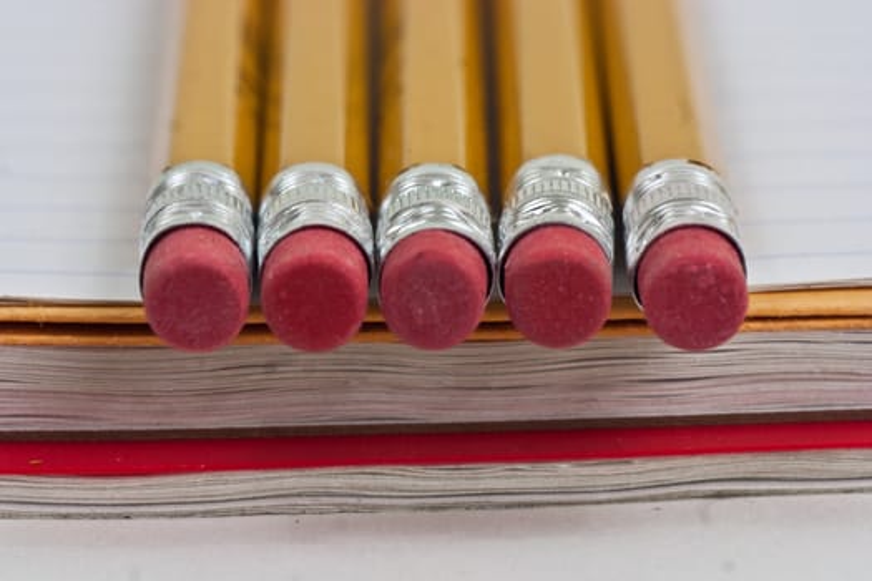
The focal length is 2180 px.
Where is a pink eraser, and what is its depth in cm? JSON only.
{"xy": [196, 288], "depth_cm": 13.8}
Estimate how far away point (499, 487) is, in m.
0.152
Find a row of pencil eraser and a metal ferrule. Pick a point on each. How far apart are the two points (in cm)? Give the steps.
Row of pencil eraser: pixel (439, 256), depth: about 13.8 cm
Metal ferrule: pixel (675, 208), depth: about 14.1 cm
Difference across the image: about 1.6 cm
Depth difference = 14.1 - 13.8 = 0.3 cm
Total distance = sqrt(difference across the image^2 + depth difference^2) = sqrt(1.6^2 + 0.3^2) = 1.6 cm
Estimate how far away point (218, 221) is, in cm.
14.0
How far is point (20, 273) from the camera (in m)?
0.149
